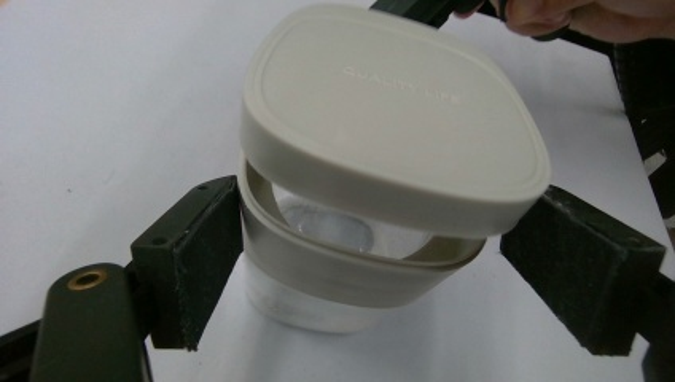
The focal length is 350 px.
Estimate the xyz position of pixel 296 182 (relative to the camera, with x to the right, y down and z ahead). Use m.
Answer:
(-0.008, -0.002, 0.067)

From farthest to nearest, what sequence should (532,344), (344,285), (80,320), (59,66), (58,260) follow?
(59,66) > (532,344) > (58,260) > (344,285) > (80,320)

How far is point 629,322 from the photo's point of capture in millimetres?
68

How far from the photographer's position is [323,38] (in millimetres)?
86

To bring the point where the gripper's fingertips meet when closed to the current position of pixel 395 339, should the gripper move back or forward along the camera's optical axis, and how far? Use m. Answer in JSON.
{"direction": "forward", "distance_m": 0.065}

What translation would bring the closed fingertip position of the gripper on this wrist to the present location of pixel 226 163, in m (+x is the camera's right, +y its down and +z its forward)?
(-0.077, -0.019, 0.099)

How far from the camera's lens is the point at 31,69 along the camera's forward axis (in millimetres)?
217

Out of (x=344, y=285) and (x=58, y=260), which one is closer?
(x=344, y=285)

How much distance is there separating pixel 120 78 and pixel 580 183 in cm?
33.8

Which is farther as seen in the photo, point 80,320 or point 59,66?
point 59,66

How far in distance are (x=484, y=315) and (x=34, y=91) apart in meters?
0.299

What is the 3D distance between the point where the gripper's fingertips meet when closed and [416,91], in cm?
4.0

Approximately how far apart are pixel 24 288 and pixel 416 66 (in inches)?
7.55

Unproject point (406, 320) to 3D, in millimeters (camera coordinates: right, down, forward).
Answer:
(37, 69, 183)

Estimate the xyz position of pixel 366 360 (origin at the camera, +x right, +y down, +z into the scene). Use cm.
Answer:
(1.4, 8.3, 16.9)

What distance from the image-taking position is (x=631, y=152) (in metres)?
0.294

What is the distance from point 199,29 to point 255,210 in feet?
0.792

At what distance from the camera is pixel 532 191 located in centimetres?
7.1

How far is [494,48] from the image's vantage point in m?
0.331

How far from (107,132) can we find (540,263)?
229 mm

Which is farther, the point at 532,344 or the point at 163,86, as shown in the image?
the point at 163,86

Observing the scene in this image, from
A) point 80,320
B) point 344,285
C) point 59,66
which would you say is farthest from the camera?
point 59,66

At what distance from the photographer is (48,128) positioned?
7.83 inches

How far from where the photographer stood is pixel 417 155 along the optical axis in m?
0.069

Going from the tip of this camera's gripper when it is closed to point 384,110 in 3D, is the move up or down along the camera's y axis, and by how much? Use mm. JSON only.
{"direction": "up", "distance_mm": 19}

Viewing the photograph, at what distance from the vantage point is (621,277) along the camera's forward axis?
65 millimetres
